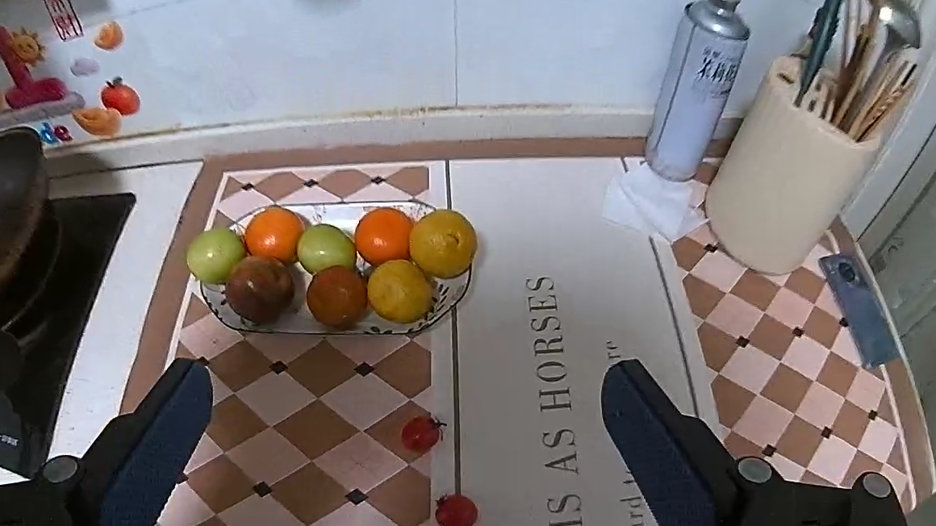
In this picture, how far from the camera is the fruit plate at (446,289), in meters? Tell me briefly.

The fruit plate at (446,289) appears at a camera distance of 0.476 m.

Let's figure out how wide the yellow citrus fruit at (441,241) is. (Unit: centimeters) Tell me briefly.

The yellow citrus fruit at (441,241) has a width of 6.1 cm.

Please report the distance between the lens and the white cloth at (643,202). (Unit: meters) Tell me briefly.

Measured from the camera, the white cloth at (643,202) is 0.528 m away.

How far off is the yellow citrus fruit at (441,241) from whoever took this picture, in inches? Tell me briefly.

The yellow citrus fruit at (441,241) sits 17.3 in from the camera.

